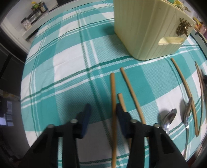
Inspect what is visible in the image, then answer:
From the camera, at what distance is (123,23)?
0.366 ft

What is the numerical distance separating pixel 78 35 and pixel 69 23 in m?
0.13

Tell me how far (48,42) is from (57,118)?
9.98 inches

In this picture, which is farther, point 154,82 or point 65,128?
point 154,82

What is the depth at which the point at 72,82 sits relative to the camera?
0.14 metres

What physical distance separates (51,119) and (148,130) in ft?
0.54

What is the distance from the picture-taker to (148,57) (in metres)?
0.13

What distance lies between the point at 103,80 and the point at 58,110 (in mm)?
103

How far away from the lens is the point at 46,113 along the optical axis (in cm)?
13.2

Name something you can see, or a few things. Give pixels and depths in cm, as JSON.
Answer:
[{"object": "cream utensil holder", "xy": [146, 32], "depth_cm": 7.9}]

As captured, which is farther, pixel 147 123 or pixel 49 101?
pixel 49 101

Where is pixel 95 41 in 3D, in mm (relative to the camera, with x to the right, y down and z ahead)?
(-17, -106, 168)

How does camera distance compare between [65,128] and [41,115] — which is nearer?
[65,128]

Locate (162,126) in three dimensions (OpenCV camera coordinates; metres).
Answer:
(0.105, 0.072, 0.096)

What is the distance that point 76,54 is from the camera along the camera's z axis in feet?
0.54

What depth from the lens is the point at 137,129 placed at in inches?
2.49

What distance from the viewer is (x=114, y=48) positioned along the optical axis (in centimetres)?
15.5

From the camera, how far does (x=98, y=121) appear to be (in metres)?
0.12
